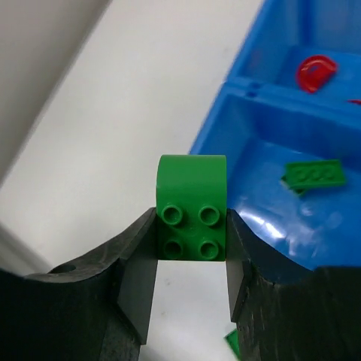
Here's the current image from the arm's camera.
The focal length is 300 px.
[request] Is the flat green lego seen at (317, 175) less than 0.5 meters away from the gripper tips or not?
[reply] yes
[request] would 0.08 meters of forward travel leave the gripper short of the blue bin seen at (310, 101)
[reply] yes
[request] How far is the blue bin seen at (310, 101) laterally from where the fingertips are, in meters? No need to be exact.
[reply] right by 0.11 meters
